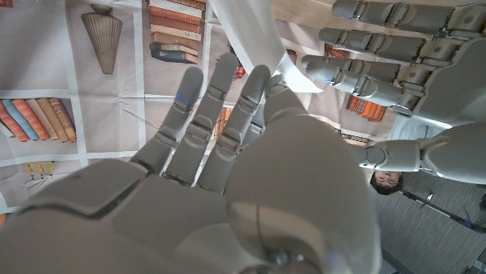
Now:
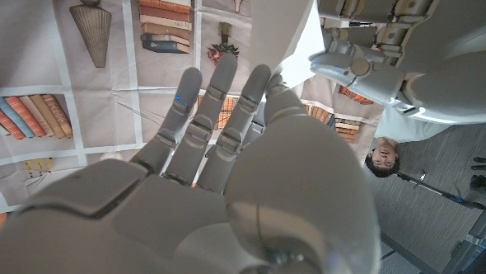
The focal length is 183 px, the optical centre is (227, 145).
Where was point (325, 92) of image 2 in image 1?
[333, 107]
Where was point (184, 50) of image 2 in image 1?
[192, 60]
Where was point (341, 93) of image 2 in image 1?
[348, 109]
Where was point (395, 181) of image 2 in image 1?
[401, 200]
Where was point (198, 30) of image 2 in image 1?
[208, 42]
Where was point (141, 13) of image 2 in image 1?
[151, 23]
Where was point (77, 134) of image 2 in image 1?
[81, 138]
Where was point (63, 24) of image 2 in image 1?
[74, 30]
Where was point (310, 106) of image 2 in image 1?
[316, 119]
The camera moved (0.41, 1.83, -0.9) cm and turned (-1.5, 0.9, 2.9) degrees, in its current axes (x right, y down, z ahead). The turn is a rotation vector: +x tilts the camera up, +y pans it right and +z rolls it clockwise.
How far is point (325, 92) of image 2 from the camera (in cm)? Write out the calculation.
Same point in image 1: (333, 107)
Lens distortion: small
With the camera's turn undone = (333, 107) rotated by (1.5, -0.9, -2.9) degrees = (328, 97)
Shift in y = 97 - 92 = 5 px, too small to triangulate
Estimated depth ≈ 74.2 cm
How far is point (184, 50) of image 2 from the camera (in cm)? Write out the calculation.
Same point in image 1: (192, 60)
Lens distortion: small, but non-square pixels can throw off triangulation
Estimated depth ≈ 51.5 cm
